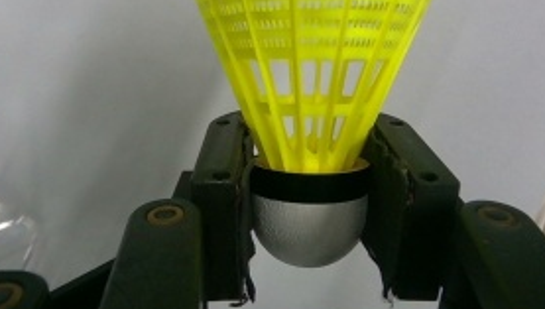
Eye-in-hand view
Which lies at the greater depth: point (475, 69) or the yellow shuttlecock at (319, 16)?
Point (475, 69), it's more distant.

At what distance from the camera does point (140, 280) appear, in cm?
About 5.8 cm from the camera.

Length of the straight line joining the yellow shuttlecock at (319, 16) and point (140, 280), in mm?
Best guess: 52 mm.

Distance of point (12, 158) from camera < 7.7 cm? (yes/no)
no

